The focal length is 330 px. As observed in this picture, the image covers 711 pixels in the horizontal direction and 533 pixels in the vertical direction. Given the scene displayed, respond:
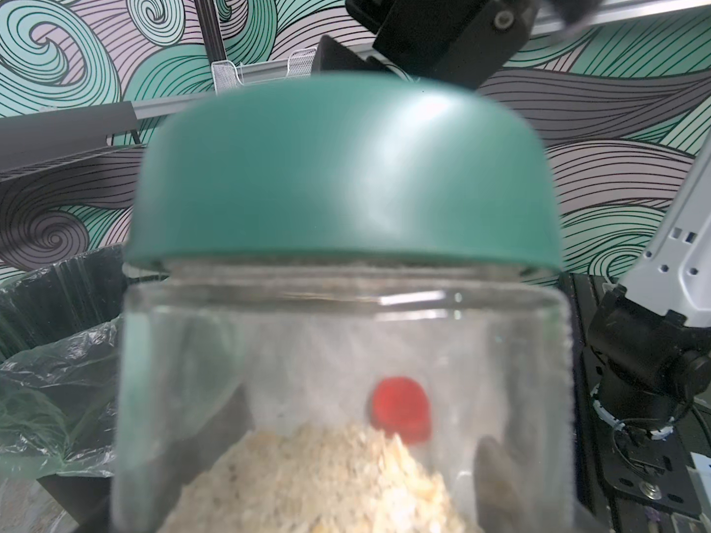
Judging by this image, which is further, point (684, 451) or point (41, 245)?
point (41, 245)

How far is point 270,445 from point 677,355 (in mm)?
406

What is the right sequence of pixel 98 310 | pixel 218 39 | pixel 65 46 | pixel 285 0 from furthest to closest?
pixel 218 39 → pixel 285 0 → pixel 65 46 → pixel 98 310

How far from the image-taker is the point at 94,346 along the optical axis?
0.649 ft

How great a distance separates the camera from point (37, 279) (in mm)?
305

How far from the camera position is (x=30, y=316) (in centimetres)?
29.8

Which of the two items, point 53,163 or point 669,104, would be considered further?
point 669,104

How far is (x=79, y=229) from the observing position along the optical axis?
0.540m

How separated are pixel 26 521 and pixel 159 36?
0.750 m

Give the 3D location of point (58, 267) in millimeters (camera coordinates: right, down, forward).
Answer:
(-311, 1, 322)

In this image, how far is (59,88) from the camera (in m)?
0.488

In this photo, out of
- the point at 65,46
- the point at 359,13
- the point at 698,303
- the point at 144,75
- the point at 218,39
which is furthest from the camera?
the point at 218,39

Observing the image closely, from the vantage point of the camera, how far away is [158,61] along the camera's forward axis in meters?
0.625

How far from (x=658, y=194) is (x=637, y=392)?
1.226 feet

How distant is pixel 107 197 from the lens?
574 mm

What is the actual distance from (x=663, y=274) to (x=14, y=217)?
31.95 inches

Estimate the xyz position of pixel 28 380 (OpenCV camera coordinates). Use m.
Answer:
(-0.206, 0.067, 0.192)

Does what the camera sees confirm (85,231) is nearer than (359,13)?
No

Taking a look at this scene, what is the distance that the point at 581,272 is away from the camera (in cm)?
66.7

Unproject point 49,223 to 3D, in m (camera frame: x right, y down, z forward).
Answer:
(-0.500, -0.066, 0.502)

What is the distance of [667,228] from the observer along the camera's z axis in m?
0.315

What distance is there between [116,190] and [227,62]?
333 millimetres

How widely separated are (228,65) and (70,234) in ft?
1.425
